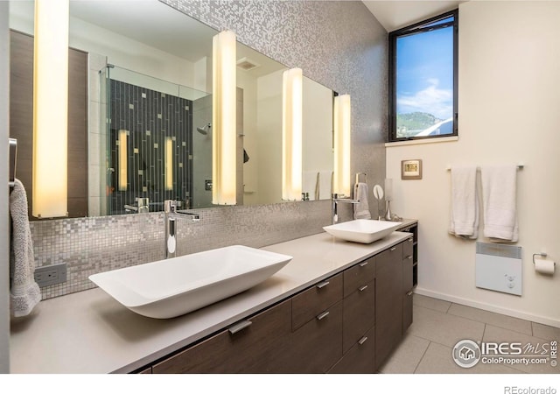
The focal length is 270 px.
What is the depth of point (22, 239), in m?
0.692
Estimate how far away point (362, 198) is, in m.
2.469
